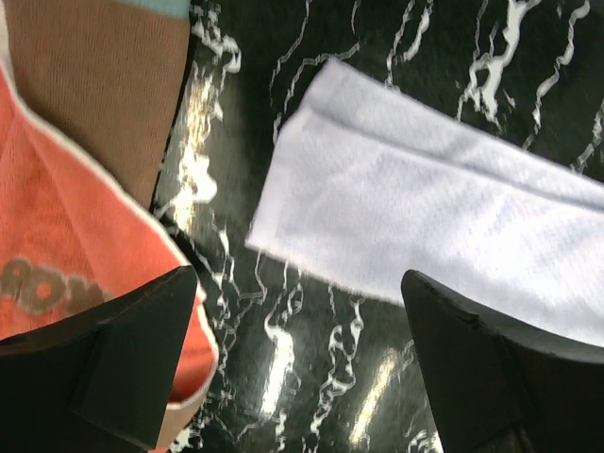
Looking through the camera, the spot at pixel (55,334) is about 7.7 cm away.
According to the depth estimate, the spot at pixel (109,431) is 8.4 cm from the camera.
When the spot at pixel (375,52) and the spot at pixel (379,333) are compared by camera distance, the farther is the spot at pixel (379,333).
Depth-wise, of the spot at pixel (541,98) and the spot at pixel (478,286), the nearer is the spot at pixel (541,98).
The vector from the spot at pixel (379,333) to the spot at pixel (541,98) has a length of 20.0 cm.
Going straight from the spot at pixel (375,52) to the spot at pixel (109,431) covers 21.1 cm.
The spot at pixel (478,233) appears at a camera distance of 26.0 cm.
